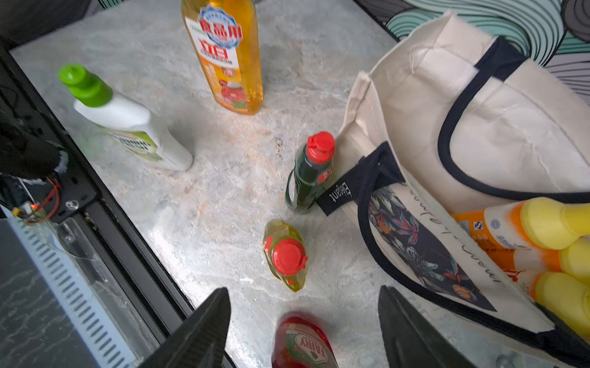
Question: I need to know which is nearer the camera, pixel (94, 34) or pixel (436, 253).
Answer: Pixel (436, 253)

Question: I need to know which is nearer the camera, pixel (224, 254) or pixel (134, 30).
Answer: Pixel (224, 254)

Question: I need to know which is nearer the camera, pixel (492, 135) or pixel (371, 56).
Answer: Pixel (492, 135)

